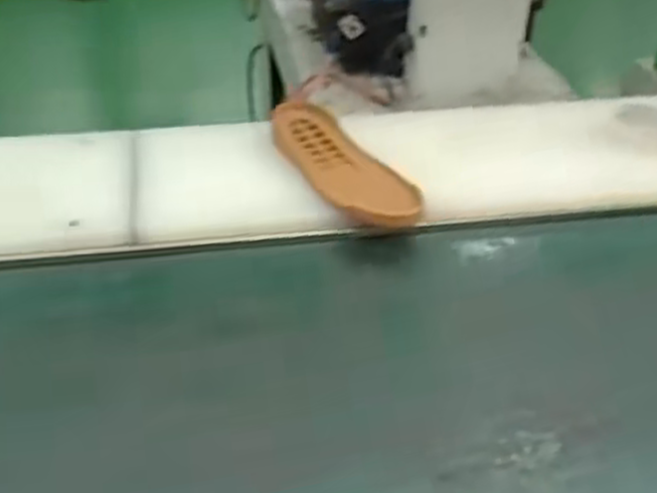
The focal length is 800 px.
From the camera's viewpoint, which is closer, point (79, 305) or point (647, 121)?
point (79, 305)

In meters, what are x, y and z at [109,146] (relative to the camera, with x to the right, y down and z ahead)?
(-0.282, -0.129, 1.026)

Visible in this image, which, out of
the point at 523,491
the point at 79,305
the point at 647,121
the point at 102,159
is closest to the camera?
the point at 523,491

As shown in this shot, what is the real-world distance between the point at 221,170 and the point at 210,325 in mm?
210

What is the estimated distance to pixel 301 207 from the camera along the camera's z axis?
968mm

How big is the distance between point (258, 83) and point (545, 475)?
150.3 centimetres

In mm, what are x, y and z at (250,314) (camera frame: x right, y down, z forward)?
(-91, 80, 934)

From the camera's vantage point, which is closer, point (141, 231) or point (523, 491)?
point (523, 491)

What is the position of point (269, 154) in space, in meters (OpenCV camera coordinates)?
(-0.076, -0.119, 1.031)

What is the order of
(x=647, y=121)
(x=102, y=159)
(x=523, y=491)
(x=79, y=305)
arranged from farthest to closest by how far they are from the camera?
(x=647, y=121), (x=102, y=159), (x=79, y=305), (x=523, y=491)

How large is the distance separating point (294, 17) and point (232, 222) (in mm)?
712

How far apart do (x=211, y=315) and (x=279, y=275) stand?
0.096 meters

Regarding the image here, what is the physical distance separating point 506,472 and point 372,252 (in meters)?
0.355

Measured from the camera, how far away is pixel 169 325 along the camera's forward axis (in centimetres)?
90.2

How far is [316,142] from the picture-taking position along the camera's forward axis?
1.049m

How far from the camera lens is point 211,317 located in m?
0.919

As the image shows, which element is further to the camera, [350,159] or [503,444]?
[350,159]

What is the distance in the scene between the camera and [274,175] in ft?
3.287

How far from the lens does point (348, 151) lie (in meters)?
1.031

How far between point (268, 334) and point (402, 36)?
51.4 cm

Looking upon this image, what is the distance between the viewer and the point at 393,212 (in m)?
0.934

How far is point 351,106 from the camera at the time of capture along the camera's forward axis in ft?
4.194

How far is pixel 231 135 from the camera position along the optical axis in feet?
3.530
